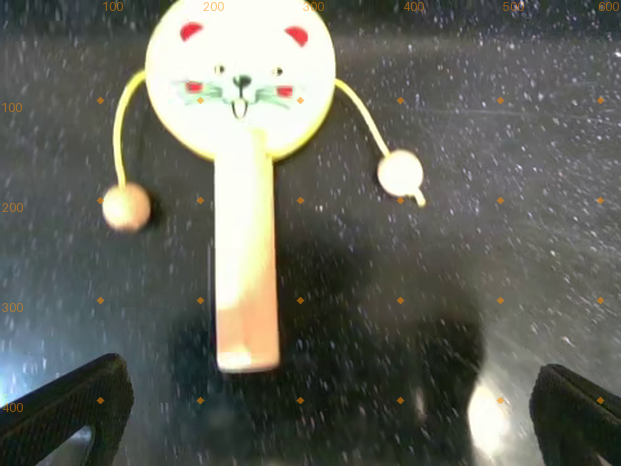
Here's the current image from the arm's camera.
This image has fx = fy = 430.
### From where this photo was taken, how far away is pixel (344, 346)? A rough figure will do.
Approx. 12 cm.

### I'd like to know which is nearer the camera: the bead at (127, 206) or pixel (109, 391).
Pixel (109, 391).

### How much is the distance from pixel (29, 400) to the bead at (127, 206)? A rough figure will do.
Approx. 5 cm.

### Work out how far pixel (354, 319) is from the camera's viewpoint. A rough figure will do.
Approx. 12 cm.

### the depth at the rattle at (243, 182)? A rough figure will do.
Approx. 10 cm.

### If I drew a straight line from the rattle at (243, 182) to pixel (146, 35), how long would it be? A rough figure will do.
Approx. 6 cm.

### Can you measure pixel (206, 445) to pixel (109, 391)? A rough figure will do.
Approx. 4 cm.

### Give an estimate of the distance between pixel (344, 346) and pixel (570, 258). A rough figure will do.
Approx. 7 cm.

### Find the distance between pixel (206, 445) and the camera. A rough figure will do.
Approx. 12 cm.

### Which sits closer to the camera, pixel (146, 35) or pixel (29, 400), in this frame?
Pixel (29, 400).

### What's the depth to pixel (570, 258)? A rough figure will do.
Approx. 12 cm.

